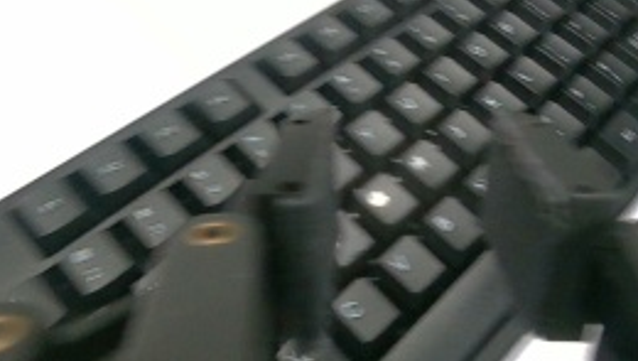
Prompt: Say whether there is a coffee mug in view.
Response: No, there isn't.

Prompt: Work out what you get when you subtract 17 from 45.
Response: 28

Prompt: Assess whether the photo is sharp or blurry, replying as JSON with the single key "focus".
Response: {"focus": "blurry"}

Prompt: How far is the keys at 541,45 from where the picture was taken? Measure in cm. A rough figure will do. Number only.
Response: 19

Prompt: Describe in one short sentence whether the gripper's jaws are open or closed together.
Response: The gripper's jaws are open, with a gap between them.

